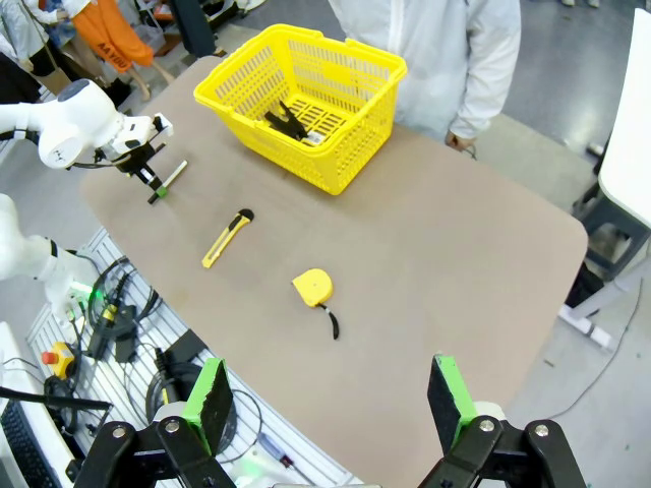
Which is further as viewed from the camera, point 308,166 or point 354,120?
point 308,166

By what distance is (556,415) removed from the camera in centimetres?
123.8

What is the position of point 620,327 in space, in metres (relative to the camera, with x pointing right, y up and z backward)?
(1.371, -0.349, -1.293)

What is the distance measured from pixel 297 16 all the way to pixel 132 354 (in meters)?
2.83

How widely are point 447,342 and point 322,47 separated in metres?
0.60

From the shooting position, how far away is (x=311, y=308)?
2.076 feet

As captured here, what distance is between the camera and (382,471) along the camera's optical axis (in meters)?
0.50

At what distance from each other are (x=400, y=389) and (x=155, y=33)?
365.7cm

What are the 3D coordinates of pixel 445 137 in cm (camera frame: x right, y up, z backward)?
(31.5, 30.2, -90.7)

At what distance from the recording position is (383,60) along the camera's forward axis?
0.59 m

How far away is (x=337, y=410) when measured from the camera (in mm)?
554

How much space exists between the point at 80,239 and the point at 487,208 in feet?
7.93

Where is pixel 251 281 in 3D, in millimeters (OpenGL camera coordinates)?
(-136, -53, -677)

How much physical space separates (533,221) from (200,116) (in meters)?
0.84

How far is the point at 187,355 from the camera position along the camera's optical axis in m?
0.79

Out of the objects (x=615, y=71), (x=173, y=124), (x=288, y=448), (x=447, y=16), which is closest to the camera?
(x=447, y=16)

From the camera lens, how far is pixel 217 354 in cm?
63.1

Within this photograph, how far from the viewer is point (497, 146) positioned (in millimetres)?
1795

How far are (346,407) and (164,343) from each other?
0.50 meters

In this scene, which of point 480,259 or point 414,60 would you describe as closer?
point 480,259

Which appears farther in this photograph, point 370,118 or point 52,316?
point 52,316

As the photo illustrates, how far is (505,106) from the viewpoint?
74.47 inches

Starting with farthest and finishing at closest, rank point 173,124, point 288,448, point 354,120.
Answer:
point 173,124 → point 288,448 → point 354,120
